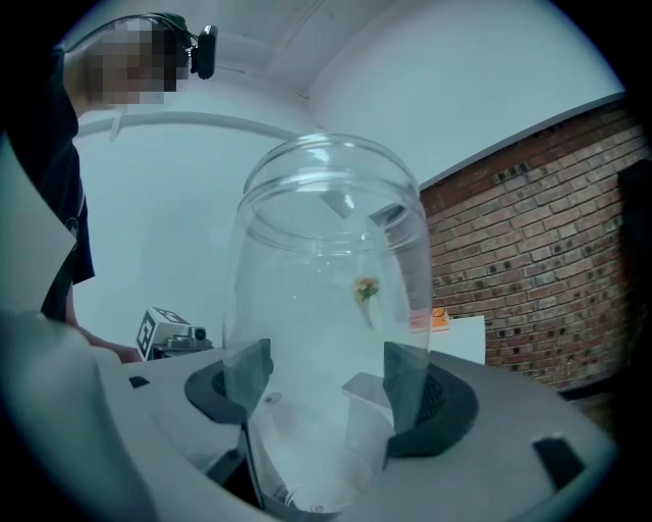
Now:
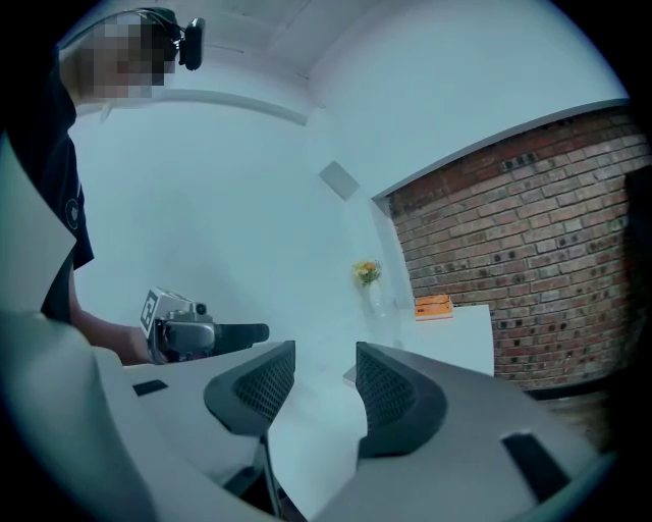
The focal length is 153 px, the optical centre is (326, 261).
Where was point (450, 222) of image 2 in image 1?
[446, 236]
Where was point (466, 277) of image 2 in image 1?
[463, 289]
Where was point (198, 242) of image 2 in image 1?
[206, 261]
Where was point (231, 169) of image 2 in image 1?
[236, 192]
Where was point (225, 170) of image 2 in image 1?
[230, 193]
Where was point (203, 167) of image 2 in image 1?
[209, 190]
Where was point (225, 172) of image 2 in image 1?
[230, 195]
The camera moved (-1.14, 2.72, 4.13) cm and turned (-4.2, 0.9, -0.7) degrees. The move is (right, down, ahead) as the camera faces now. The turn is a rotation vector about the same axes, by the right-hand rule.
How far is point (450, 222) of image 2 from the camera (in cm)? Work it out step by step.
Match in image 1: (446, 236)
Lens distortion: too large to triangulate
Depth ≈ 65.4 cm
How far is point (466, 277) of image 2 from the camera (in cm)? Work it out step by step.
Match in image 1: (463, 289)
Lens distortion: too large to triangulate
Depth ≈ 62.9 cm
